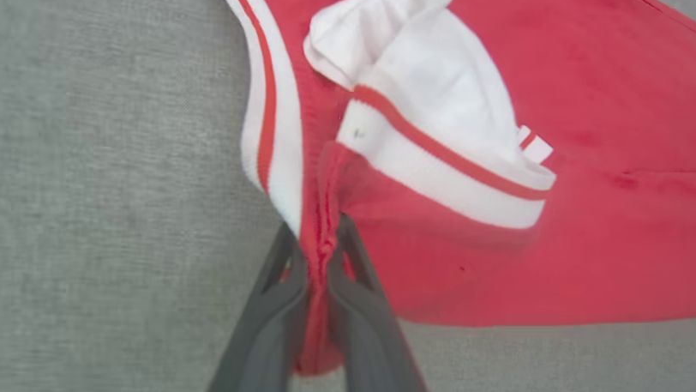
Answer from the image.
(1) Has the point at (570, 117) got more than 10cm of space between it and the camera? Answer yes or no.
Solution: Yes
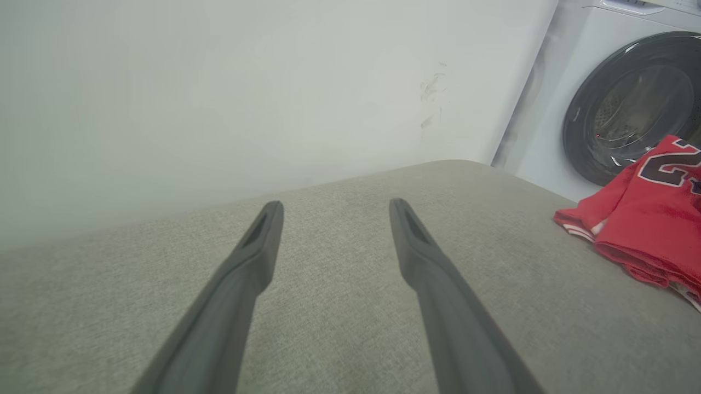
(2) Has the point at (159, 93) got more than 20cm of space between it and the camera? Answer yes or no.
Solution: Yes
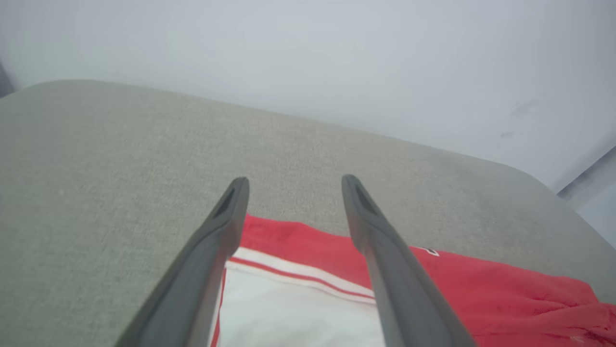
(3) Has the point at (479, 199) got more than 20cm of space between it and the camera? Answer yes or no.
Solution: Yes
